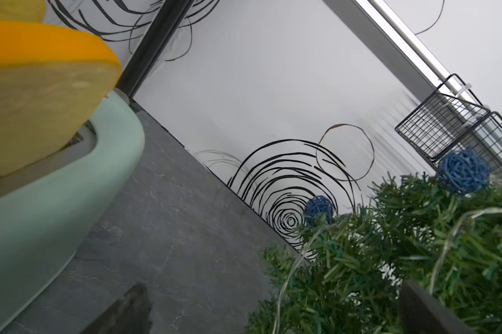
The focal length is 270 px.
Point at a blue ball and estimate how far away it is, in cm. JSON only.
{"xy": [464, 171], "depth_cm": 18.7}
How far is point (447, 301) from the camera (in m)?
0.153
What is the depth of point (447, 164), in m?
0.190
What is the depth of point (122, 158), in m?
0.189
